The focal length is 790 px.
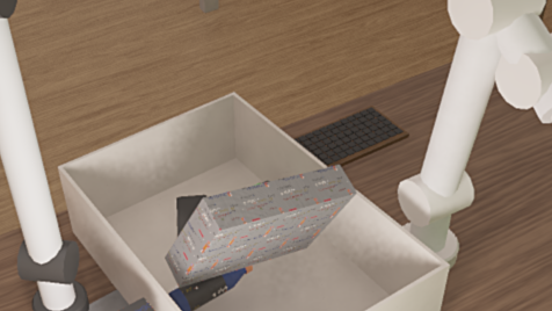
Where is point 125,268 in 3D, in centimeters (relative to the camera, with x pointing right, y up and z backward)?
(-25.7, -19.3, -133.7)

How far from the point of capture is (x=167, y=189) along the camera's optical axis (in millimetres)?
1659

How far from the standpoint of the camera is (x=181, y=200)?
5.320 ft

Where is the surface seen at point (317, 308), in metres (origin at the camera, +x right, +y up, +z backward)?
(0.072, -0.271, -1.413)

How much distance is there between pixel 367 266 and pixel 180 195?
0.425m

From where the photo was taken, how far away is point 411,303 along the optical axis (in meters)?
1.260

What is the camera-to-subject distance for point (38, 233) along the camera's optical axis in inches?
48.91

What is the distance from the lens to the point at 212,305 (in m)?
1.415

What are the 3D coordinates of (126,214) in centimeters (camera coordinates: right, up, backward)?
(-30.4, -12.0, -160.1)

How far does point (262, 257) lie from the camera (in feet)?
4.589

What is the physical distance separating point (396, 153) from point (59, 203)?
1.439 m

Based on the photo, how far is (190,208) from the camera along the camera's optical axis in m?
1.603

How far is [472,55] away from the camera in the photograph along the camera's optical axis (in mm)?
1177

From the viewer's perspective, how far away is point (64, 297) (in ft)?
4.421
